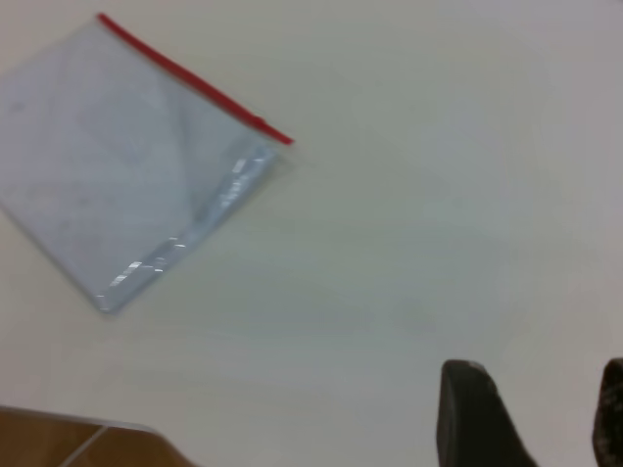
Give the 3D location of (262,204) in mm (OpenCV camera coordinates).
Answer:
(-47, -28, 562)

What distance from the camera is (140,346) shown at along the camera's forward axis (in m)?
0.495

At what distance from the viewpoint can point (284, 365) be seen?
1.582ft

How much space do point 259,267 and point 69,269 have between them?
17.0cm

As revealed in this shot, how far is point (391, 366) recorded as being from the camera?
47.8cm

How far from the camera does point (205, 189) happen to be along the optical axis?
57.3cm

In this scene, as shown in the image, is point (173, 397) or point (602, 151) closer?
point (173, 397)

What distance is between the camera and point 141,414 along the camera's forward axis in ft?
1.529

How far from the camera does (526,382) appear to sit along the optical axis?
0.468 meters

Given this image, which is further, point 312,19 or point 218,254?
point 312,19

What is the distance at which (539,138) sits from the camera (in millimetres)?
590

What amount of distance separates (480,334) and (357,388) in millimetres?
111

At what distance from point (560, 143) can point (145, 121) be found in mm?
415

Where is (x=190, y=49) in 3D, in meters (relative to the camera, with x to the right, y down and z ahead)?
(-0.135, -0.206, 0.669)

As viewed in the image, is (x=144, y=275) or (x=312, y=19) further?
(x=312, y=19)

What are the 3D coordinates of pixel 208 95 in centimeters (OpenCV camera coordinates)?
(-10.9, -14.6, 63.2)

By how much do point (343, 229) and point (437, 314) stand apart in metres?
0.114

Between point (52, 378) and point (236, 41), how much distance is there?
40.3 centimetres

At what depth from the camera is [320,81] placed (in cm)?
63.8

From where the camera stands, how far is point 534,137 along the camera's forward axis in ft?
1.940

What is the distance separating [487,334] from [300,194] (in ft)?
0.688
